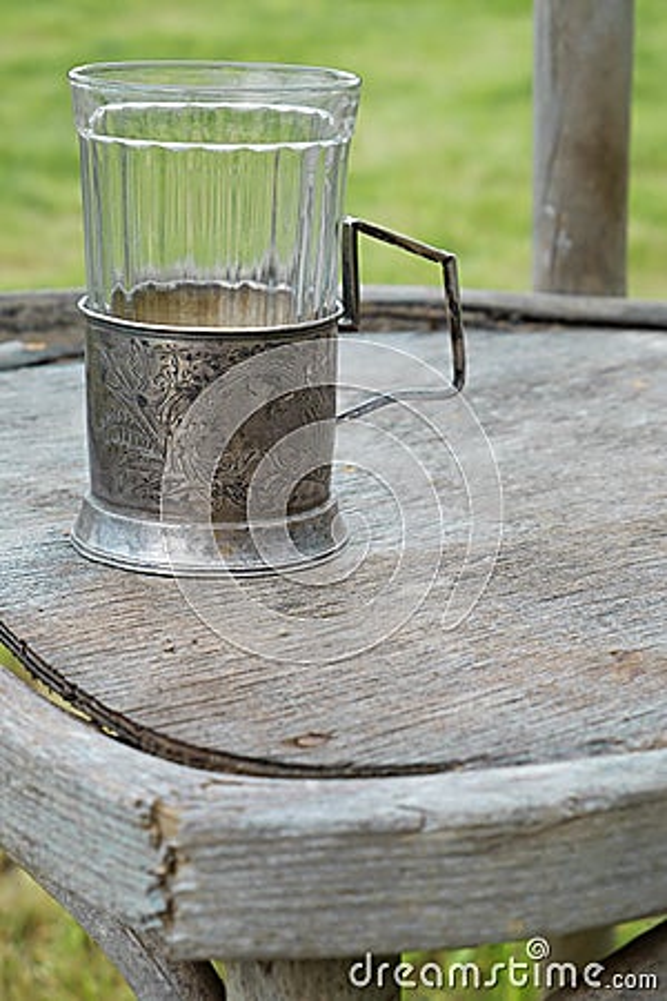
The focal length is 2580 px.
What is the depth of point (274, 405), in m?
0.656
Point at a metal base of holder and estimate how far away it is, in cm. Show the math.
Location: (207, 543)
Edge pixels: (72, 539), (343, 543)
Size in pixels = sqrt((343 - 72)**2 + (543 - 539)**2) = 271 px
True size ~ 6.9 cm
Distance = focal length * true size / size in pixels = 2580 * 6.9 / 271 = 65.7 cm
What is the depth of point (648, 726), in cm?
58.9
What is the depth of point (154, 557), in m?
0.659
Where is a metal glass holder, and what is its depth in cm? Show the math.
Location: (163, 401)
Edge pixels: (74, 539), (456, 272)
Size in pixels = sqrt((456 - 74)**2 + (539 - 272)**2) = 466 px
True size ~ 11.9 cm
Distance = focal length * true size / size in pixels = 2580 * 11.9 / 466 = 65.9 cm
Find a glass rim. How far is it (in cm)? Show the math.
Location: (207, 76)
Edge pixels: (67, 74), (359, 78)
Size in pixels = sqrt((359 - 67)**2 + (78 - 74)**2) = 292 px
True size ~ 7.9 cm
Distance = focal length * true size / size in pixels = 2580 * 7.9 / 292 = 69.8 cm
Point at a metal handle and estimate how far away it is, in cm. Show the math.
Location: (354, 308)
Edge pixels: (372, 223), (427, 397)
Size in pixels = sqrt((427 - 372)**2 + (397 - 223)**2) = 182 px
True size ~ 4.8 cm
Distance = focal length * true size / size in pixels = 2580 * 4.8 / 182 = 68.0 cm
